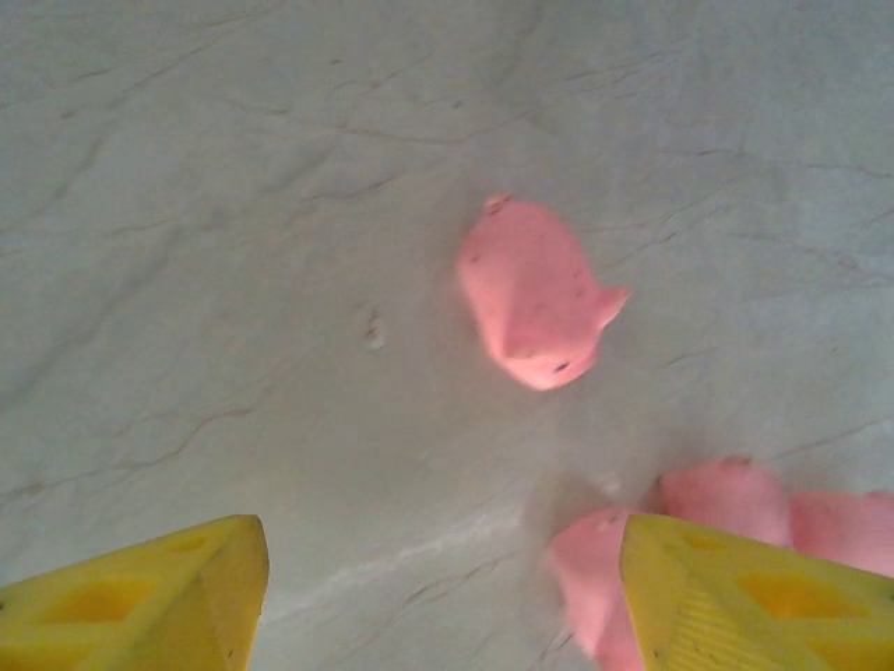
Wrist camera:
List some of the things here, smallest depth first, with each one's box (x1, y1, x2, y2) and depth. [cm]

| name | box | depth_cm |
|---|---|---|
| pink pig toy | [458, 194, 630, 390] | 12.5 |
| pink pig toy | [549, 507, 643, 671] | 13.7 |
| pink pig toy | [659, 456, 791, 547] | 13.8 |
| pink pig toy | [791, 491, 894, 577] | 14.8 |

